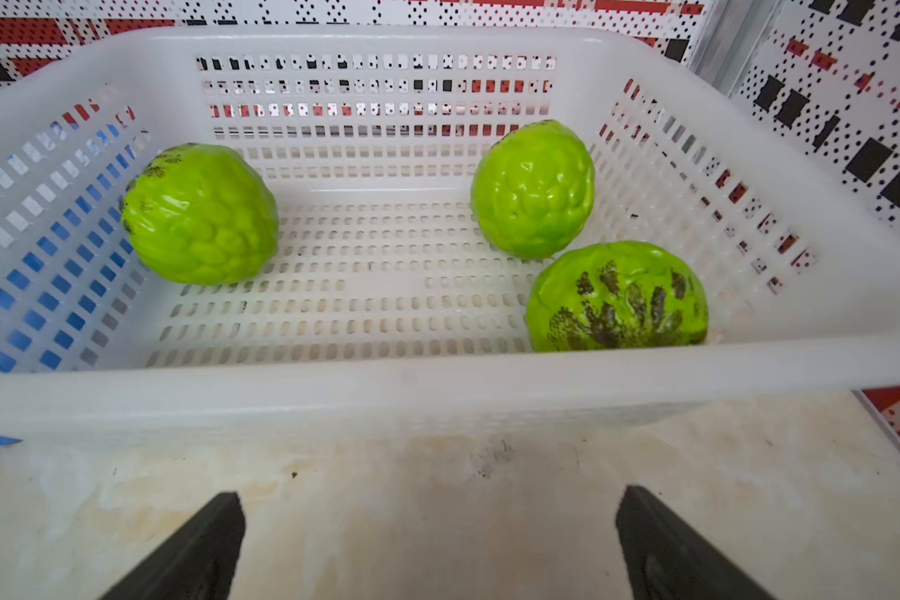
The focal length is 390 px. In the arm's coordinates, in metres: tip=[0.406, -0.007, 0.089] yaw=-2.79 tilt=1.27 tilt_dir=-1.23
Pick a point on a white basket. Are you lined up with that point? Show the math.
White basket: at (403, 401)
Going straight down, the gripper lands at: (418, 594)
Gap right in the picture ≈ -0.007 m
Gap up in the picture ≈ 0.016 m
Picture right, in the arm's axes = (cos(yaw), sin(yaw)) = (cos(-2.79), sin(-2.79)) = (-0.939, -0.344)
Picture up, in the arm's axes = (-sin(yaw), cos(yaw)) = (0.344, -0.939)
Move = gap right × picture right + gap up × picture up = -0.007 × (-0.939, -0.344) + 0.016 × (0.344, -0.939) = (0.012, -0.013) m
Target = tip + move = (0.406, -0.007) + (0.012, -0.013) = (0.418, -0.020) m
Length of the move = √(0.012² + (-0.013)²) = 0.018 m
Lined up (within 0.02 m)? 0.018 < 0.02, so yes
